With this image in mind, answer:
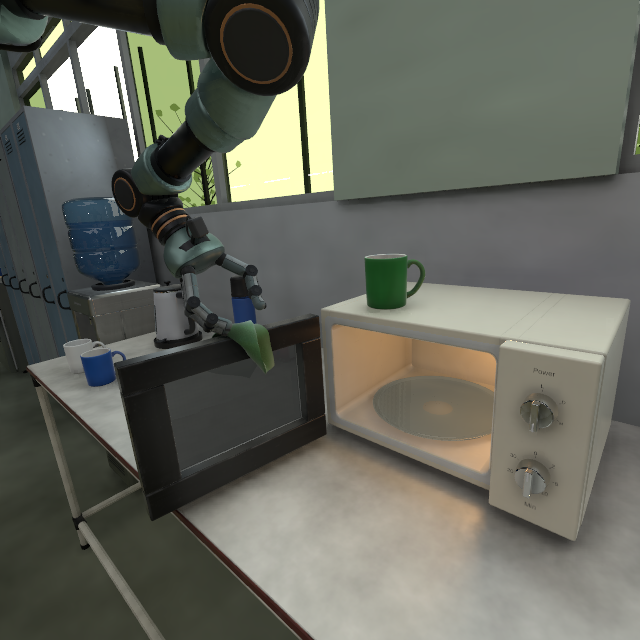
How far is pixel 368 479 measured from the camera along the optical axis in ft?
2.16

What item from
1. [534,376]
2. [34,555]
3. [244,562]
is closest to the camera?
[534,376]

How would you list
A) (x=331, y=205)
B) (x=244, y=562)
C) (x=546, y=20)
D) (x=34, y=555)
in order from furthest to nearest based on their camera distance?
(x=34, y=555) > (x=331, y=205) > (x=546, y=20) > (x=244, y=562)

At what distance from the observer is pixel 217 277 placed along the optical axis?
6.021 ft

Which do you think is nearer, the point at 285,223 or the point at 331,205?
the point at 331,205

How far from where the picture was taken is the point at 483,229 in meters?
0.96

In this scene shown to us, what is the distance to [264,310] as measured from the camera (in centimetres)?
164.8

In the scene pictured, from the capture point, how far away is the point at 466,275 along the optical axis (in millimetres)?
1015

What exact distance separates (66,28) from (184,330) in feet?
7.61

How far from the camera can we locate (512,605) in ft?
1.43

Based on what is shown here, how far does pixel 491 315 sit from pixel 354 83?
2.680 ft

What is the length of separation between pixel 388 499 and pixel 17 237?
9.304 ft

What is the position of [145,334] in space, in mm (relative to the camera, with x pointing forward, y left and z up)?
(1622, 751, -62)

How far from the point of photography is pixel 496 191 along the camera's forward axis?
91.7 centimetres

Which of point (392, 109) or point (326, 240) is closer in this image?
point (392, 109)

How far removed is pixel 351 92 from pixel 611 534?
114.5cm

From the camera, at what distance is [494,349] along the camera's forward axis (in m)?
0.53

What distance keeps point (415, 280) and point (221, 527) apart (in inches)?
32.36

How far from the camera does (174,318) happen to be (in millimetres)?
1400

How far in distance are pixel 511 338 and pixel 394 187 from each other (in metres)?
0.68

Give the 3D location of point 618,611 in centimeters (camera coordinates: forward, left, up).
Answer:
(42.3, -33.5, -32.7)

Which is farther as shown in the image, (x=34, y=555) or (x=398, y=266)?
(x=34, y=555)

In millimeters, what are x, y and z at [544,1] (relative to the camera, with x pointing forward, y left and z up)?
(749, -446, 633)
